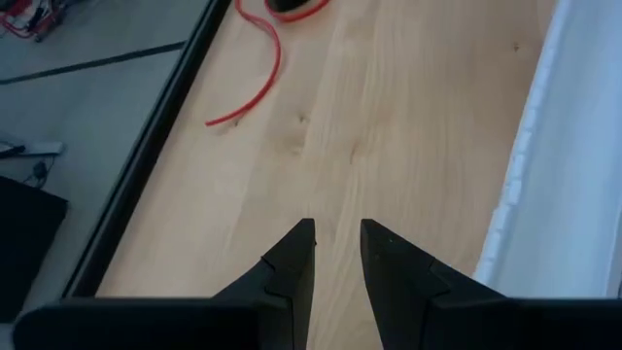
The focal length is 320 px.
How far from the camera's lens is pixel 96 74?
7.136 ft

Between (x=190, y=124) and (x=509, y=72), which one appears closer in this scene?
(x=509, y=72)

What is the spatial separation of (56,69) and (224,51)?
2.927 meters

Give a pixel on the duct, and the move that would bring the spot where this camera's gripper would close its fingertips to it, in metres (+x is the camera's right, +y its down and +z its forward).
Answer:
(574, 166), offset (0.133, -0.025, 0.061)

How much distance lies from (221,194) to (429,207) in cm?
17.1

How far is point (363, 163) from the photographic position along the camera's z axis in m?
0.237

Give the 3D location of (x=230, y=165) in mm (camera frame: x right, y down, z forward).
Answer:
(-75, -11, 286)

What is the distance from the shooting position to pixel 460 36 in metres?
0.256

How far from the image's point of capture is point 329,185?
0.239 metres

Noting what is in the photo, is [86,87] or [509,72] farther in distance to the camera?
[86,87]

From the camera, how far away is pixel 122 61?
2.118m

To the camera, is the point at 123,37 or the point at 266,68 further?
the point at 123,37

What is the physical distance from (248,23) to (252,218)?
257 mm

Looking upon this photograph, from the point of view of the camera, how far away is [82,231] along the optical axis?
1.479m

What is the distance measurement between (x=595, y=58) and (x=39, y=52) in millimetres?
3825

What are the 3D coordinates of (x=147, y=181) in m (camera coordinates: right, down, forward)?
(-0.169, 0.004, 0.319)

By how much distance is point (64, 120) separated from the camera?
6.701 ft

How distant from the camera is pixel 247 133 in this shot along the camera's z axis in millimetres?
297
